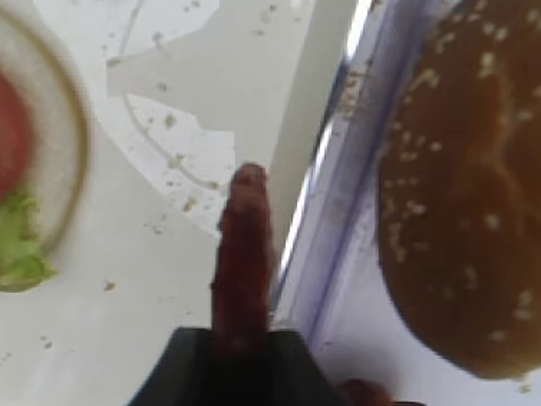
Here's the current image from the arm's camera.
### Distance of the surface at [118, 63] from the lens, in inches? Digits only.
7.9

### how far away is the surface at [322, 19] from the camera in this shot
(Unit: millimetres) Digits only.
197

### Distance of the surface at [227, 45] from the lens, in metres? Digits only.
0.199

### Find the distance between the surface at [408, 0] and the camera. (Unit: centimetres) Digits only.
19.7

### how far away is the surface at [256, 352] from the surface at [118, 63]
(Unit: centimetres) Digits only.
11.9

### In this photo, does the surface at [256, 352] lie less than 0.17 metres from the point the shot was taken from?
yes

